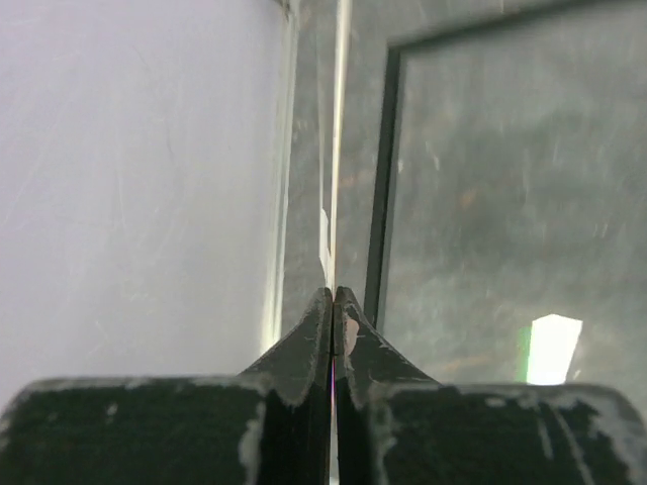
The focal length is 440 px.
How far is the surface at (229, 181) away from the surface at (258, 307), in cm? My estimate is 19.9cm.
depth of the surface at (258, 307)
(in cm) Estimated at 68.5cm.
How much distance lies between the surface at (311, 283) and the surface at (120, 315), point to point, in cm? I'd say 23.6cm.
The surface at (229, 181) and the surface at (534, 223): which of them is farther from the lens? The surface at (229, 181), by depth.
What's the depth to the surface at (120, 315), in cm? Its depth is about 52.9cm.
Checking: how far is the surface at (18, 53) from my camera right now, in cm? The camera is 45.3cm from the surface at (18, 53).
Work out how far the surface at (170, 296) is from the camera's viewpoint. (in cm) The surface at (170, 296) sits about 58.0cm away.
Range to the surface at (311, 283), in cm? Estimated at 58.7cm.
